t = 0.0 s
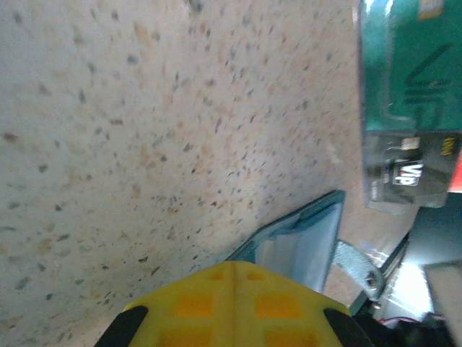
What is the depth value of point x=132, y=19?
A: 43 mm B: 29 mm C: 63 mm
C
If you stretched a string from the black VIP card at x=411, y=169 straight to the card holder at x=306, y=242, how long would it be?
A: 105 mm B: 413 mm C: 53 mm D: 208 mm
A
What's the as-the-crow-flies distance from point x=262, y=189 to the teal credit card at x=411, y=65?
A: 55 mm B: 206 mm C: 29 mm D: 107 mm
D
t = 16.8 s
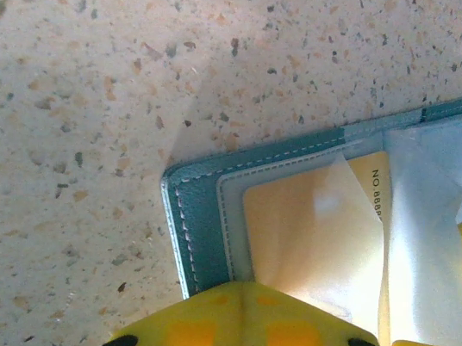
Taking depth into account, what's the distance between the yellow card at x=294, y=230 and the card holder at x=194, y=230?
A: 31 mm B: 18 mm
A
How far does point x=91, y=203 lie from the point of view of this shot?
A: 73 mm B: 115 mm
A
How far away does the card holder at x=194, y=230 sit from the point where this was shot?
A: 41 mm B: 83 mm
B
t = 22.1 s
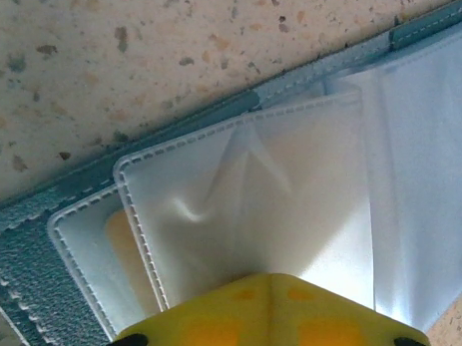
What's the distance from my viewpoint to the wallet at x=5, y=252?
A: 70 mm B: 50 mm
A
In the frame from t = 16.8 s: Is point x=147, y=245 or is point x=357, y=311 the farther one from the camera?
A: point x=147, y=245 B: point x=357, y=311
B
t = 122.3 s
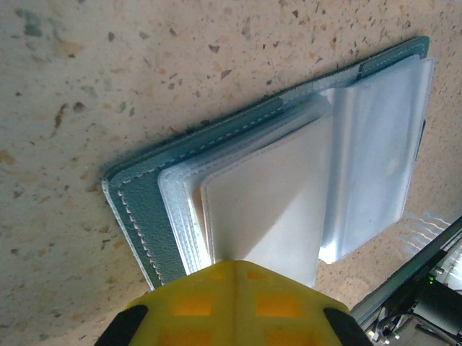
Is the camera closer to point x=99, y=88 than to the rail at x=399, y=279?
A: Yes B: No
A
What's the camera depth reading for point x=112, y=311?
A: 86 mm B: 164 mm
A
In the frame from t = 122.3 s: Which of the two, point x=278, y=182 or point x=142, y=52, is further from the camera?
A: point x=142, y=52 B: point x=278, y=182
B
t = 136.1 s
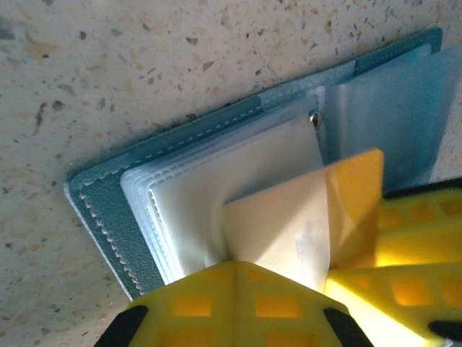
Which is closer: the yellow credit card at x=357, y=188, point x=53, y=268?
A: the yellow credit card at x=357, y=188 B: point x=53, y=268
B
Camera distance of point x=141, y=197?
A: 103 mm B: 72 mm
B
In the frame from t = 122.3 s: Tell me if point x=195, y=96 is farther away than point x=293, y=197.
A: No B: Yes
A
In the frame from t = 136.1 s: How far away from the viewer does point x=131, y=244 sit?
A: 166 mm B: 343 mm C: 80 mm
C
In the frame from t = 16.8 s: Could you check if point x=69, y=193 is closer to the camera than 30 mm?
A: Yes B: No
B
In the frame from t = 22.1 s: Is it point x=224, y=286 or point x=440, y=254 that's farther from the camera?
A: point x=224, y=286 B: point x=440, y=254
B
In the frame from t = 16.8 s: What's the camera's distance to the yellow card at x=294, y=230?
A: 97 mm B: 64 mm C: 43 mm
A
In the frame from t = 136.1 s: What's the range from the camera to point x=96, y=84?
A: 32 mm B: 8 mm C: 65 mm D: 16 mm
C
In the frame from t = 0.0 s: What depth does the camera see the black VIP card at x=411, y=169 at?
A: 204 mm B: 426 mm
A
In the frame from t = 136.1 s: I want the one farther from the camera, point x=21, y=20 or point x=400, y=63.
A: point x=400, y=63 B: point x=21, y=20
A
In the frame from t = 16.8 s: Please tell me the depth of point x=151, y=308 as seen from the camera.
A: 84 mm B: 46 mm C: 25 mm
A
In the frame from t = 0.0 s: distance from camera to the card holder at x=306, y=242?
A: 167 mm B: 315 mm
A
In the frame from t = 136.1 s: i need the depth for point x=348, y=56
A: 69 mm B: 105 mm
B
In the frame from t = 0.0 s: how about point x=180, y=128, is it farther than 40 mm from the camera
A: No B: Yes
B
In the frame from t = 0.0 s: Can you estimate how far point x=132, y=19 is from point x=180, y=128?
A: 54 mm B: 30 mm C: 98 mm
B
